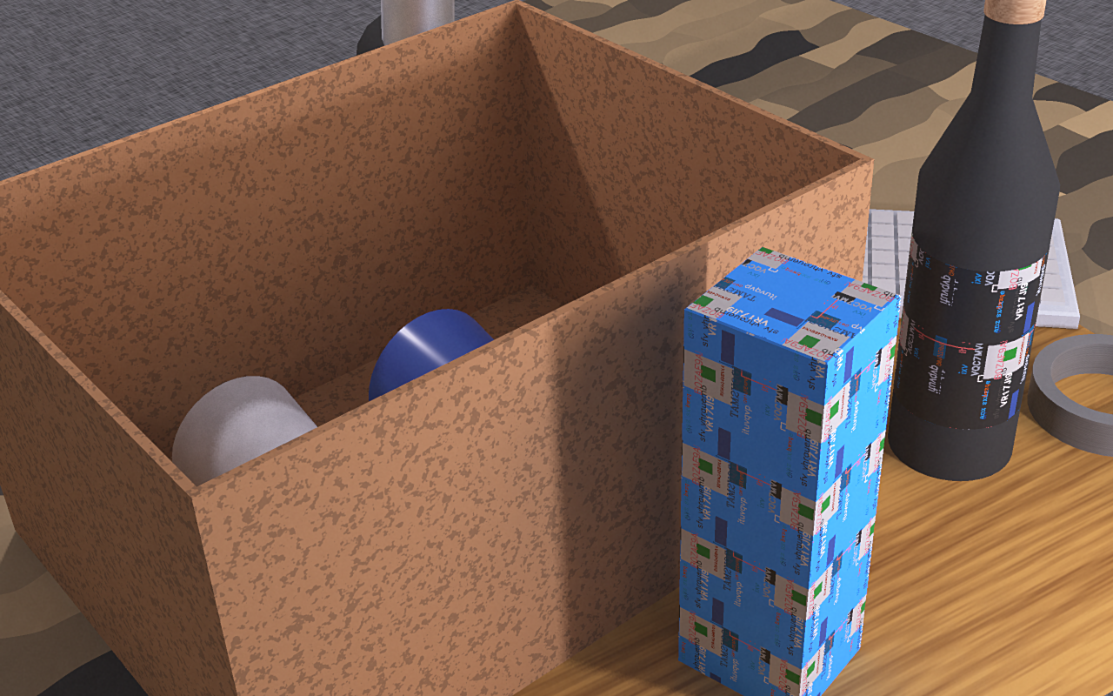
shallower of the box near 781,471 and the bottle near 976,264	the box
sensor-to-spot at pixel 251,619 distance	632 mm
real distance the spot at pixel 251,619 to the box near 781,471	241 mm
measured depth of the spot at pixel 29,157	2953 mm
